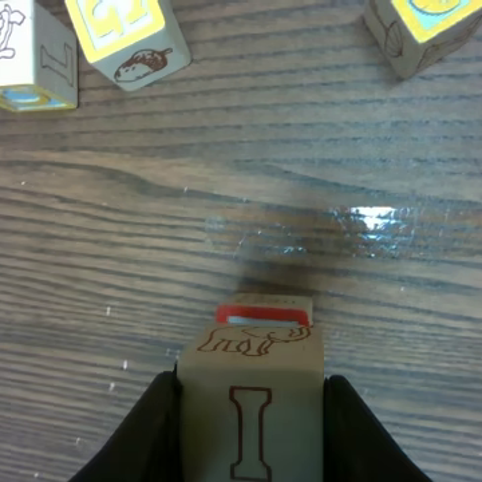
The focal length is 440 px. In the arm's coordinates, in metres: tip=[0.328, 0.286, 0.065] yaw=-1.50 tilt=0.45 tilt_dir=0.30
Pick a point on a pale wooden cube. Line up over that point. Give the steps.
Pale wooden cube: pixel (129, 32)
Going straight down, the gripper lands at: (265, 398)
Error right in the picture ≈ -0.052 m
Error up in the picture ≈ 0.104 m
Picture right, in the arm's axes = (cos(yaw), sin(yaw)) = (cos(-1.50), sin(-1.50)) = (0.071, -0.997)
Picture up, in the arm's axes = (-sin(yaw), cos(yaw)) = (0.997, 0.071)
Move = error right * picture right + error up * picture up = -0.052 * (0.071, -0.997) + 0.104 * (0.997, 0.071) = (0.100, 0.059) m
New position = tip + move = (0.328, 0.286) + (0.100, 0.059) = (0.428, 0.345) m
Length of the move = sqrt(0.100^2 + 0.059^2) = 0.116 m
Already lined up (within 0.02 m)? 0.116 >= 0.02, so no
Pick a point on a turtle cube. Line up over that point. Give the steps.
Turtle cube: pixel (16, 44)
Going straight down, the gripper lands at: (265, 398)
Error right in the picture ≈ -0.094 m
Error up in the picture ≈ 0.103 m
Picture right, in the arm's axes = (cos(yaw), sin(yaw)) = (cos(-1.50), sin(-1.50)) = (0.071, -0.997)
Picture up, in the arm's axes = (-sin(yaw), cos(yaw)) = (0.997, 0.071)
Move = error right * picture right + error up * picture up = -0.094 * (0.071, -0.997) + 0.103 * (0.997, 0.071) = (0.096, 0.101) m
New position = tip + move = (0.328, 0.286) + (0.096, 0.101) = (0.424, 0.387) m
Length of the move = sqrt(0.096^2 + 0.101^2) = 0.139 m
Already lined up (within 0.02 m)? 0.139 >= 0.02, so no
